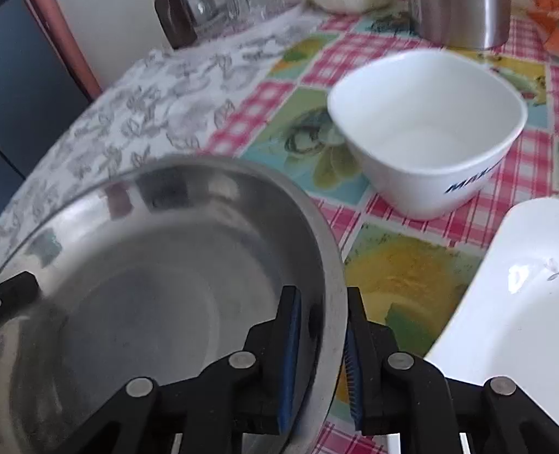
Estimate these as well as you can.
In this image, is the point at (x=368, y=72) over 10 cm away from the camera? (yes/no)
yes
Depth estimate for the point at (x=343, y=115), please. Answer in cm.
19.0 cm
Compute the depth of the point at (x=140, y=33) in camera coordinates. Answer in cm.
87.8 cm
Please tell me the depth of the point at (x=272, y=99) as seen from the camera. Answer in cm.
31.6 cm
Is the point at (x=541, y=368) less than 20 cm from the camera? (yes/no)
yes
